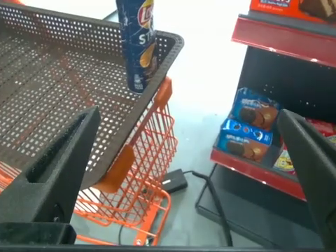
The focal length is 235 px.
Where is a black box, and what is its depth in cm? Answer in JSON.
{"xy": [181, 180], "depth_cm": 113.8}
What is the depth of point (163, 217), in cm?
101.0
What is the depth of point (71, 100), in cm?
47.6
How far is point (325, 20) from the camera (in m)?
0.374
